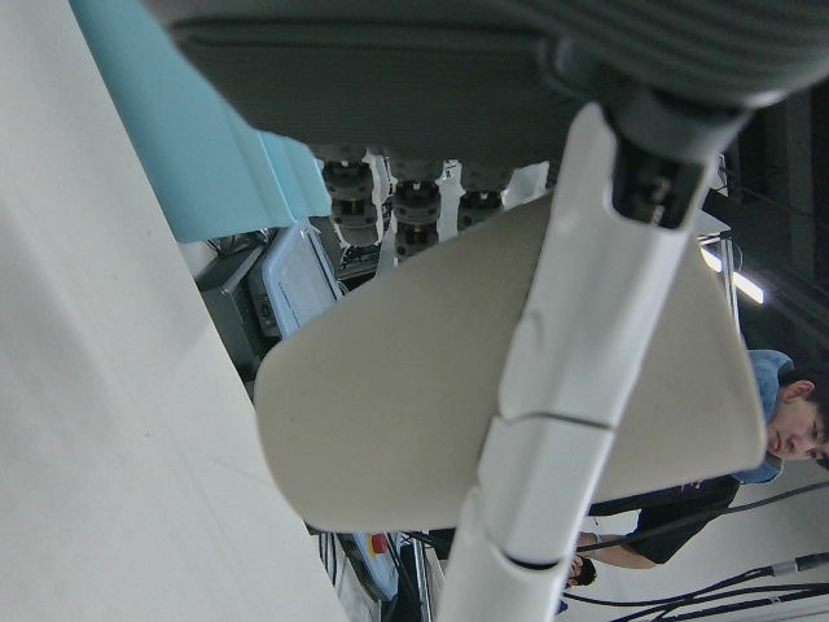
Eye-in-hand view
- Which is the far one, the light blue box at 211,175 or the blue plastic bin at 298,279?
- The blue plastic bin
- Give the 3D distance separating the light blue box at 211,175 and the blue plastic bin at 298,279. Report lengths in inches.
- ~9.0 inches
